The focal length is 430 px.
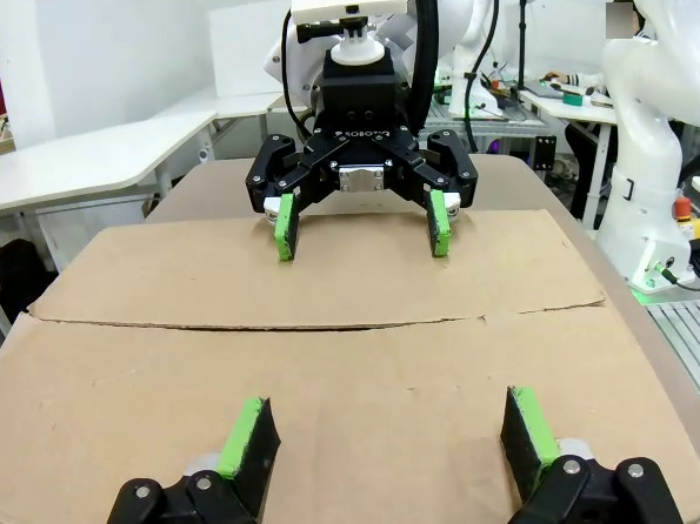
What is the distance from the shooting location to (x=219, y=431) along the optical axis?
146 mm

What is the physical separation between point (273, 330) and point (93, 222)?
5.682 feet

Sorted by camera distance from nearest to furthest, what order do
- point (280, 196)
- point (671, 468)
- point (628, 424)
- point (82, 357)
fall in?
1. point (671, 468)
2. point (628, 424)
3. point (82, 357)
4. point (280, 196)

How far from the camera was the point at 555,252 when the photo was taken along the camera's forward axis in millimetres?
247

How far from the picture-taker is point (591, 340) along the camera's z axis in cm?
17.6

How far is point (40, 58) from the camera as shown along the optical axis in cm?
114.8

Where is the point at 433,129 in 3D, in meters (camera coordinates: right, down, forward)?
(0.297, -0.474, 1.457)

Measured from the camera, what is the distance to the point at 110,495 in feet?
0.387

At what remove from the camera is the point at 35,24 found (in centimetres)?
107.4

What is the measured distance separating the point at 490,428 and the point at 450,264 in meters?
0.118

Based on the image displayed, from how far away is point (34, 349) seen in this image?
18.2cm

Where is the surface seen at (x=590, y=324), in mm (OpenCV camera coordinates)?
(117, 30, 184)

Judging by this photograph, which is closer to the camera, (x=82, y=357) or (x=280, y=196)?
(x=82, y=357)

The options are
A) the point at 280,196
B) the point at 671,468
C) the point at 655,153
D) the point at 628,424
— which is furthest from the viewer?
the point at 655,153

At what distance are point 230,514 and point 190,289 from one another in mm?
160

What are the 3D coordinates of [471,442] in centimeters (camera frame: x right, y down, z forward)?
(4.3, 6.4, 13.8)

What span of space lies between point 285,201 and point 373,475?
0.580 feet

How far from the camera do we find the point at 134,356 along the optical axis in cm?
18.1

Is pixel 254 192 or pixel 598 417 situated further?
pixel 254 192

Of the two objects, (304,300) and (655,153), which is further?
(655,153)

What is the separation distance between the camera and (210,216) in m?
0.544

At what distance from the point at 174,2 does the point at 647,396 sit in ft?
9.485

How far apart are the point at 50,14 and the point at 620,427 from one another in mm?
1894
